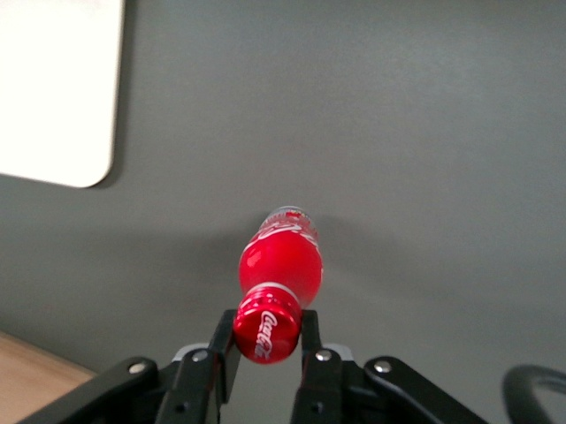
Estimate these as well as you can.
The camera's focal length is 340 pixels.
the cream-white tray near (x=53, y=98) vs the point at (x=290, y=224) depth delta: 11.5cm
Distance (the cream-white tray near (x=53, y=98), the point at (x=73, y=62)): 4.5cm
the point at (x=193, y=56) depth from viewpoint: 34.6cm
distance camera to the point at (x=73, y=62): 35.1cm
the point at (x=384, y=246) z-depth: 36.7cm
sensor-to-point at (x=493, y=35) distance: 32.9cm
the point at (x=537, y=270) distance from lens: 36.3cm
